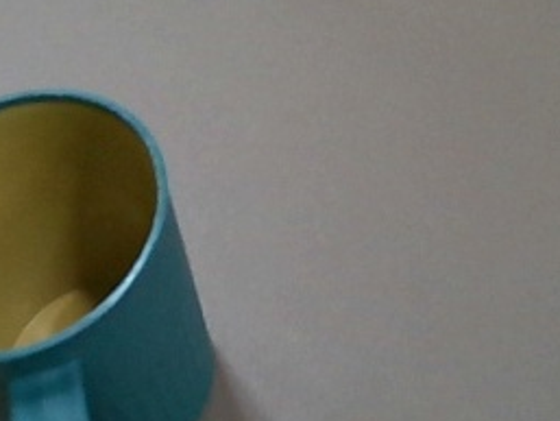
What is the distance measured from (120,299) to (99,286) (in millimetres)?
107

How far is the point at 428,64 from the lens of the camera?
0.354 metres

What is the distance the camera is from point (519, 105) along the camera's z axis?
337 mm

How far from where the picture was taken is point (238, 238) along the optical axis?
0.311 metres

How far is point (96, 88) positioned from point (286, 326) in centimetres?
14.5

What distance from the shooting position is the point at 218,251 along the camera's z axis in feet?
1.011

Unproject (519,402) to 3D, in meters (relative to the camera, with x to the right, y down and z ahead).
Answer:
(0.071, 0.059, 0.267)

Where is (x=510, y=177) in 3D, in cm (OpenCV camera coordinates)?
(8.0, -1.1, 31.7)

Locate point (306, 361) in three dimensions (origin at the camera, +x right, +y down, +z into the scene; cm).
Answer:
(0.8, 5.0, 28.0)

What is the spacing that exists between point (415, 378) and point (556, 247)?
68 mm

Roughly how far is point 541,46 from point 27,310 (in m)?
0.223

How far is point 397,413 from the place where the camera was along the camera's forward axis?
0.875ft

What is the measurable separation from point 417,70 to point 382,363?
13.0 cm

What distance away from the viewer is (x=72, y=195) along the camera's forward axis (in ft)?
0.848

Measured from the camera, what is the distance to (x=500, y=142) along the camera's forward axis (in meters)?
0.327

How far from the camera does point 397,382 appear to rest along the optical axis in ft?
0.896

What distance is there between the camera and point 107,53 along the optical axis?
377mm

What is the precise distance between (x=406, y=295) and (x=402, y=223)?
29 mm
